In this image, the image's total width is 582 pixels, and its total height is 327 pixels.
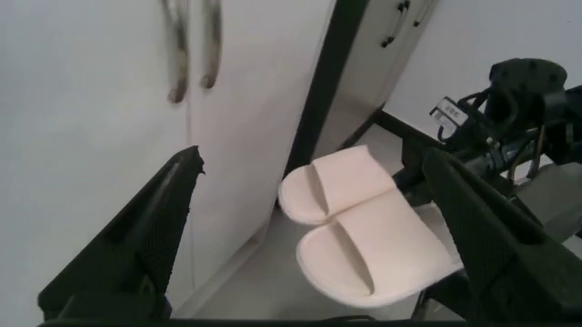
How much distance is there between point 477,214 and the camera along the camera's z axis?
8.9cm

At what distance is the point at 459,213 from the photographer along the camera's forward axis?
0.10 metres

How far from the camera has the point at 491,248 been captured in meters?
0.08

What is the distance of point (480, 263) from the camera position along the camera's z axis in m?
0.09

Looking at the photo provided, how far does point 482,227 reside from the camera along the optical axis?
0.09 meters

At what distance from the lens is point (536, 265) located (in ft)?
0.23

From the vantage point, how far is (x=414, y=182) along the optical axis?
350 mm

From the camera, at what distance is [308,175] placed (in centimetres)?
39.4
